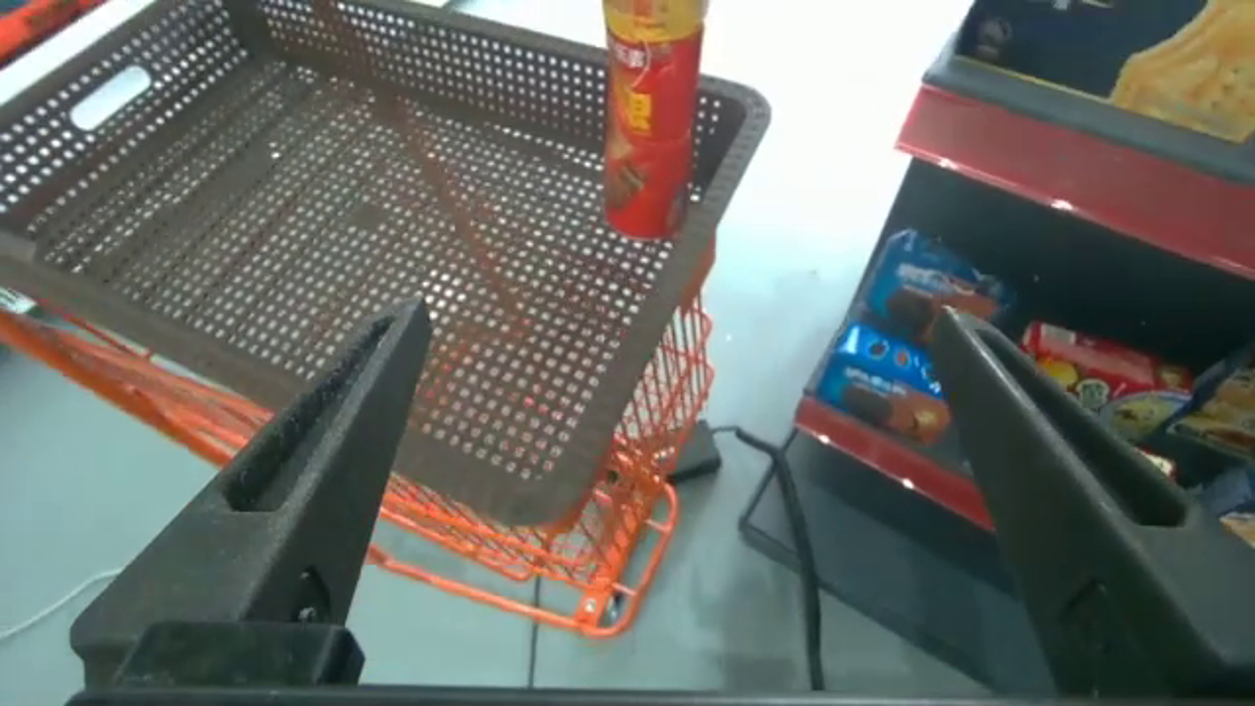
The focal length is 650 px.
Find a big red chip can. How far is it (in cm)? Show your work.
Pixel: (655, 179)
Edge pixels: (608, 119), (693, 119)
Size in the image = 693 - 608 = 85 px
Physical size ≈ 5.3 cm
Distance from the camera = focal length × physical size / size in the image = 650 × 5.3 / 85 = 40.5 cm
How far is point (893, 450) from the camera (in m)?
0.70
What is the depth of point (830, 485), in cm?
105.7
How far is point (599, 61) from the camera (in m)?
0.49
